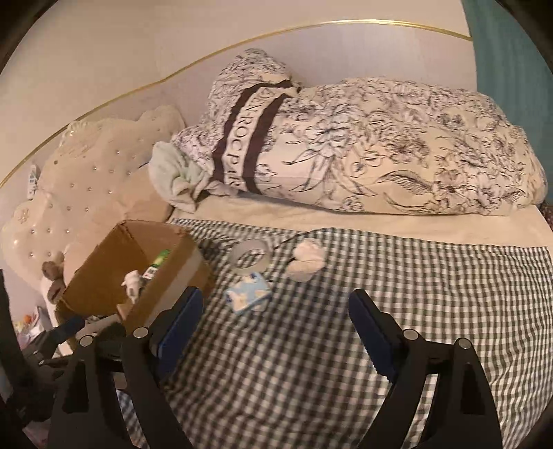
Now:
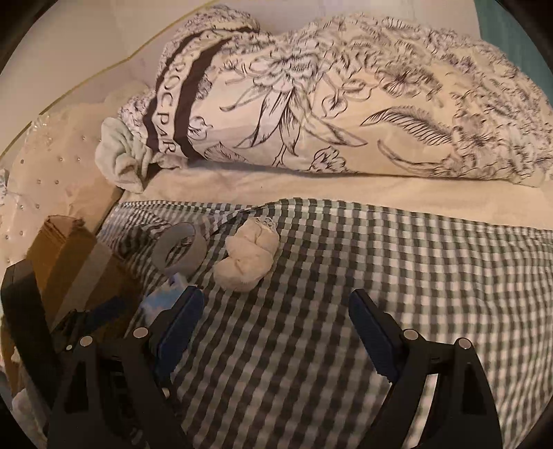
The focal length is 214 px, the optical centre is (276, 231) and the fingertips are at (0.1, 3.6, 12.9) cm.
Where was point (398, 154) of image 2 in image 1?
[396, 201]
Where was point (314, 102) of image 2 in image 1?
[345, 165]
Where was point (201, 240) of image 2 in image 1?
[268, 252]
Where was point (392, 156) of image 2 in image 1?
[392, 202]
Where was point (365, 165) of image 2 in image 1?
[374, 208]
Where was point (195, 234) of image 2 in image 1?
[265, 247]
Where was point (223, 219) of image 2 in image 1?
[282, 239]
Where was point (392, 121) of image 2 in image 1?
[393, 180]
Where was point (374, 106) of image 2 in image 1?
[382, 170]
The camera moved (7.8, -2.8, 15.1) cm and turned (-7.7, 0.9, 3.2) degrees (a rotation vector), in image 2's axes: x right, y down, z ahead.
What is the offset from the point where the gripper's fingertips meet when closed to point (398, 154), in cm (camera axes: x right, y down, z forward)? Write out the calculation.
Match in image 1: (396, 201)
Lens distortion: too large to triangulate
Estimated depth ≈ 23.5 cm
Right of the camera ≈ 16.0 cm
Down from the camera ≈ -10.1 cm
Offset = (right, down, depth) − fingertips = (16.0, -10.1, 23.5) − (0.1, 3.6, 12.9) = (15.9, -13.7, 10.6) cm
Between the fingers? no
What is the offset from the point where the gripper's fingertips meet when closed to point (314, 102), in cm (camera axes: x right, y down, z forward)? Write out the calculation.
Match in image 1: (345, 165)
Lens distortion: too large to triangulate
Estimated depth ≈ 23.9 cm
Right of the camera ≈ 4.8 cm
Down from the camera ≈ -17.0 cm
Offset = (right, down, depth) − fingertips = (4.8, -17.0, 23.9) − (0.1, 3.6, 12.9) = (4.7, -20.6, 11.0) cm
Between the fingers? no
